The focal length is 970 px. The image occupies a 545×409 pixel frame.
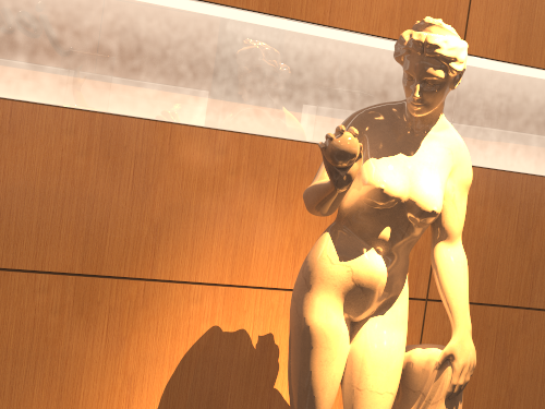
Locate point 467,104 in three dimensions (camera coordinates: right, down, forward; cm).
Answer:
(72, -37, 355)

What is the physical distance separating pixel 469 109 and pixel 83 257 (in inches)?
59.1

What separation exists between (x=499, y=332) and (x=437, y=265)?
999mm

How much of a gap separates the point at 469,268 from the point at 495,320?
24 centimetres

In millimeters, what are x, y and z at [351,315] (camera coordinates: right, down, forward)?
(230, 322, 2804)

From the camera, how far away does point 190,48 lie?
3132mm

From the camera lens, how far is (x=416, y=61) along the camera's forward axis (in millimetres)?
2634

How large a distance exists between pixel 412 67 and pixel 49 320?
1372mm

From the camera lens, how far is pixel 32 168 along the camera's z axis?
2.99m

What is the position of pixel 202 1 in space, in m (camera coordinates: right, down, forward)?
(-0.23, -0.66, 3.13)

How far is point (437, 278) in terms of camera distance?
111 inches

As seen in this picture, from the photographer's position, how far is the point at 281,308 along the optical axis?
3354 millimetres

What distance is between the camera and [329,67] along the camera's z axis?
3.33 meters

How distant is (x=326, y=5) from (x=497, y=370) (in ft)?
5.06

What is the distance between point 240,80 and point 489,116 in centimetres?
100

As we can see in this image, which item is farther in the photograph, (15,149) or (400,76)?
(400,76)

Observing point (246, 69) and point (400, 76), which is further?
point (400, 76)

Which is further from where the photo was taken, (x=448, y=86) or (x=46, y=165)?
(x=46, y=165)

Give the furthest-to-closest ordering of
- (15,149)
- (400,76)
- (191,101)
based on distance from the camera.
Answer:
(400,76) → (191,101) → (15,149)

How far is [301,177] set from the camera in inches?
131

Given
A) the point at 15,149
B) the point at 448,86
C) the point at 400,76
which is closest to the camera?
the point at 448,86

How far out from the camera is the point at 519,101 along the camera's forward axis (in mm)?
3623

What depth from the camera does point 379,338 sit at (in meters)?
2.81
